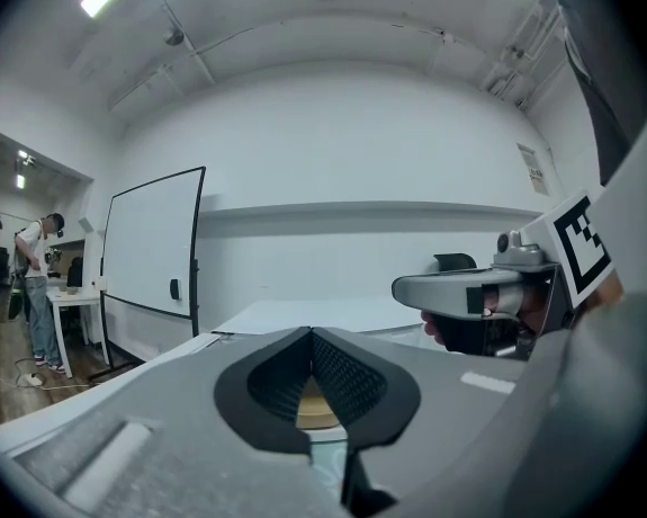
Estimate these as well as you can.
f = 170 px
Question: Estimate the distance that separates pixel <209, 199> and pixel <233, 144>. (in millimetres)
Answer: 475

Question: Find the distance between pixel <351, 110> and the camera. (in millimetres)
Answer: 1025

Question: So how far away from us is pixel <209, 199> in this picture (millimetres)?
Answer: 992

